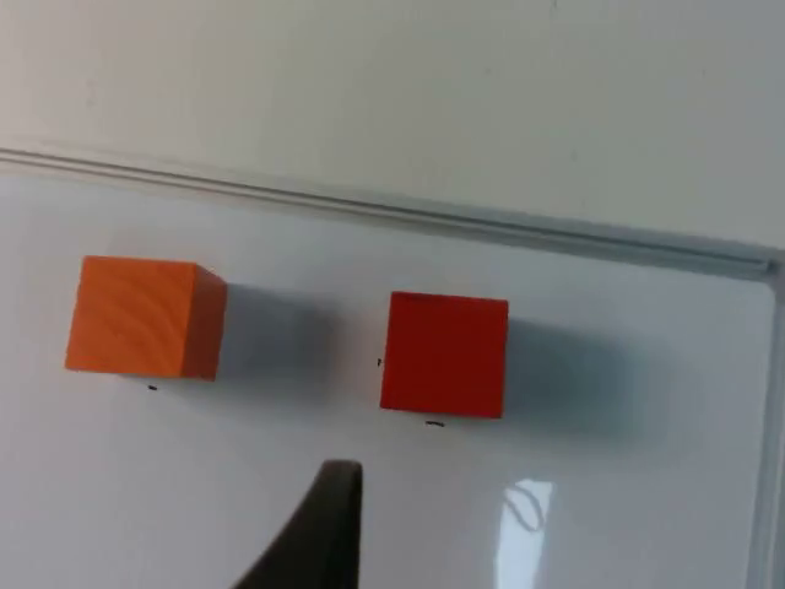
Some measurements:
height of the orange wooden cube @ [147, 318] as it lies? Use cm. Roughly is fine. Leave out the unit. 6
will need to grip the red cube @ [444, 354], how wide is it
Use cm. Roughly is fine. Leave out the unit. 5
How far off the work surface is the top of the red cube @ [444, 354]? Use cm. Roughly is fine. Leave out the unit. 5
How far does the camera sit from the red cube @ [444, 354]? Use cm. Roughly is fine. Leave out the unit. 31
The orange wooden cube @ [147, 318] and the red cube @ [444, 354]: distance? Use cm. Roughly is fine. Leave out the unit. 13
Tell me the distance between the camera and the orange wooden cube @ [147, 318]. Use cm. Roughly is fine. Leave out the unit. 32
